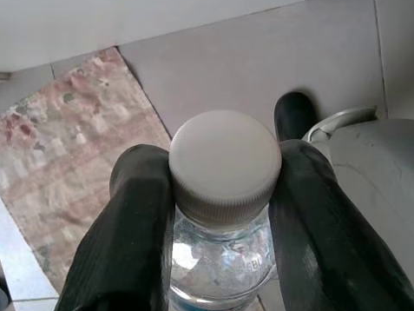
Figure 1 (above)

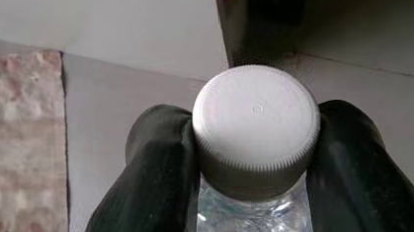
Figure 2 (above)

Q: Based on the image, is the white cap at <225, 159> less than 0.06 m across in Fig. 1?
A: Yes.
